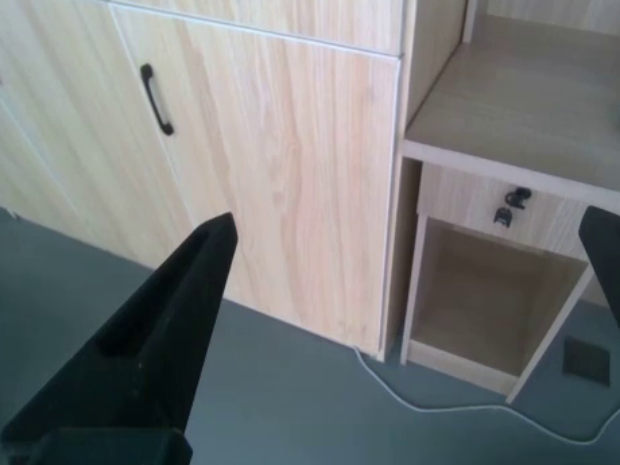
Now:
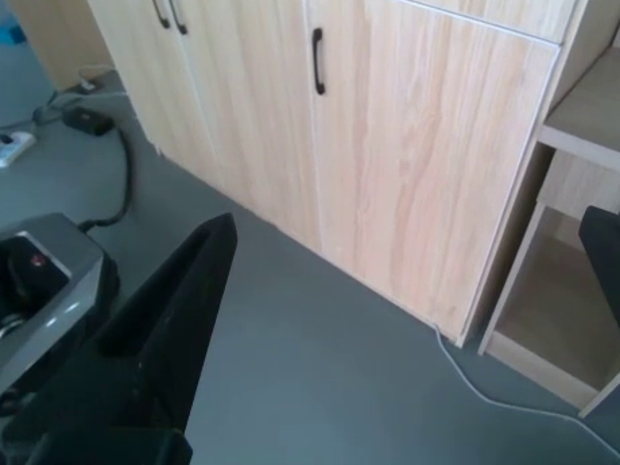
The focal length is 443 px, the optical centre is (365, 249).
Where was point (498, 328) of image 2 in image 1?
[413, 337]
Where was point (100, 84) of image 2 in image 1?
out of view
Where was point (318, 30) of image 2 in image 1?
[146, 66]
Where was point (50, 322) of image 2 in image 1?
out of view
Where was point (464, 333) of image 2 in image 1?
[382, 348]
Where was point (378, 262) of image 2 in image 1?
[279, 295]
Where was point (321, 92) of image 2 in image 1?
[169, 132]
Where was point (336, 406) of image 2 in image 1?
[263, 458]
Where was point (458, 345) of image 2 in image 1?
[380, 360]
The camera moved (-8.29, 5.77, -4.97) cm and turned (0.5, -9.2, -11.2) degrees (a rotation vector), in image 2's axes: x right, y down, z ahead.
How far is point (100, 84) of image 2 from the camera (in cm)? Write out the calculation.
Same point in image 1: out of view, so can't triangulate
Depth ≈ 176.7 cm
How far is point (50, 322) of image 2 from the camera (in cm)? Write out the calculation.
Same point in image 1: out of view, so can't triangulate
Depth ≈ 91.5 cm
